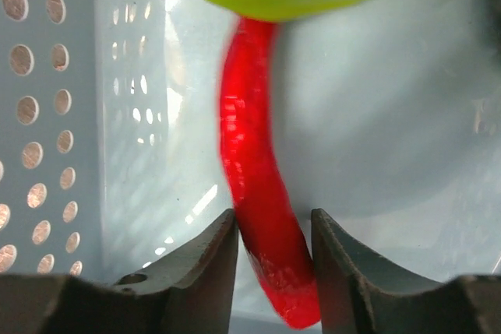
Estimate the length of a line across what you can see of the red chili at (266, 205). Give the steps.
Real span ≈ 11.8 cm
Endpoints: (239, 22), (283, 319)
Span in the image = sqrt((283 - 239)^2 + (319 - 22)^2) = 300 px
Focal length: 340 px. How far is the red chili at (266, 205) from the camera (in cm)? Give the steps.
Distance from the camera = focal length * real span / span in the image = 340 * 11.8 / 300 = 13.4 cm
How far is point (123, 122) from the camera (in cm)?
14.0
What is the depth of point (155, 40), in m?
0.127
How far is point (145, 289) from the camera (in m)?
0.061
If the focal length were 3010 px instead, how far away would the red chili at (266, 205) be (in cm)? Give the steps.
Distance from the camera = focal length * real span / span in the image = 3010 * 11.8 / 300 = 118.4 cm
